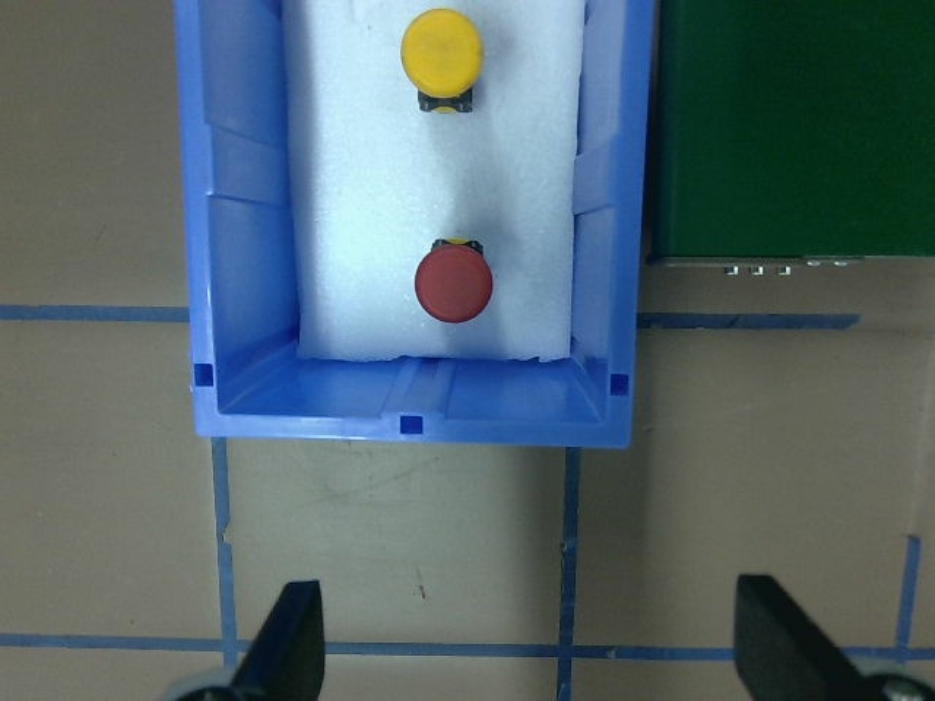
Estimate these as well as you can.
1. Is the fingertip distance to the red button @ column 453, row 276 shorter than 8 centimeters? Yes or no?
No
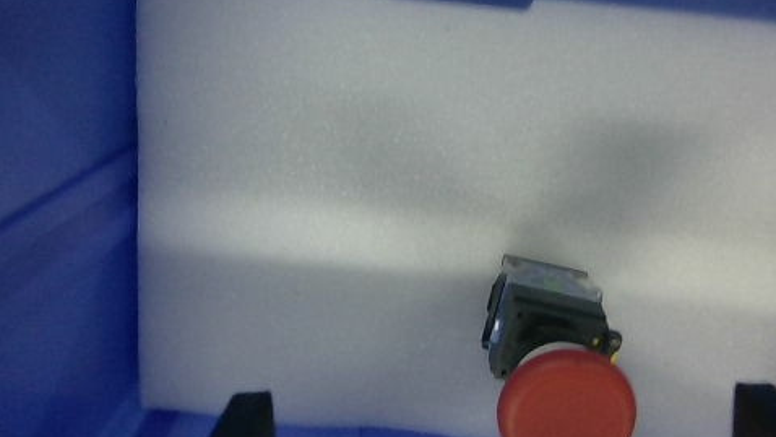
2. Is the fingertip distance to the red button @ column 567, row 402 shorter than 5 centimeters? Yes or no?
No
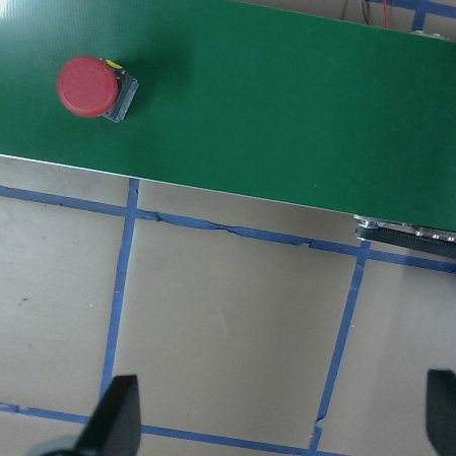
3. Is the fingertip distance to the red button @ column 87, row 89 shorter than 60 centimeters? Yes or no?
Yes
